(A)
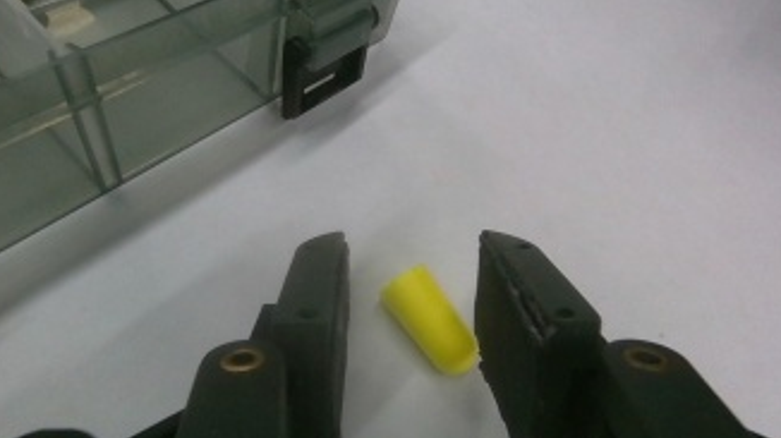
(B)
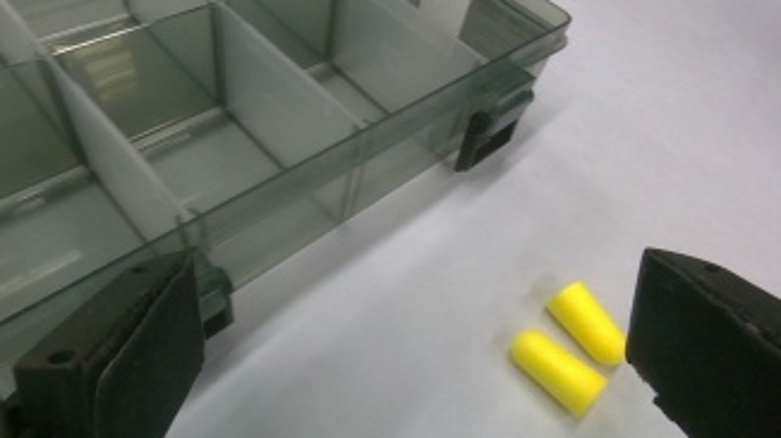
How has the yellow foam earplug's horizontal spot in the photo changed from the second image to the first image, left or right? Left
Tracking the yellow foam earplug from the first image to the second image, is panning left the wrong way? Yes
